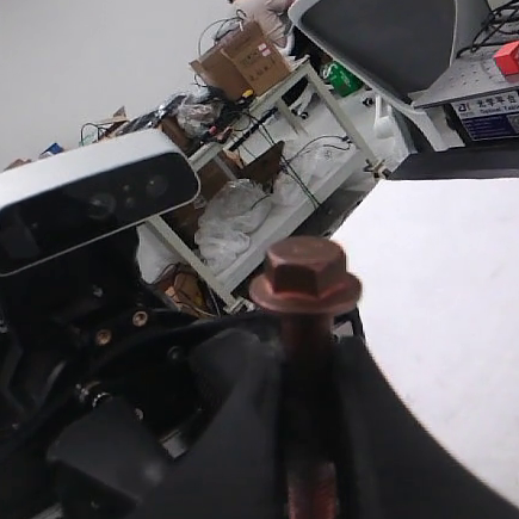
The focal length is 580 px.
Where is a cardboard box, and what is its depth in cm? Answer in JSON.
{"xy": [248, 48], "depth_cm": 244.6}
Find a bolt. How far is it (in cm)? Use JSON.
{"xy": [140, 316], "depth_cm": 20.3}
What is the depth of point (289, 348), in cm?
10.3
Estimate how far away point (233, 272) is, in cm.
254.0
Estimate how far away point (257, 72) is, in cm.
248.2
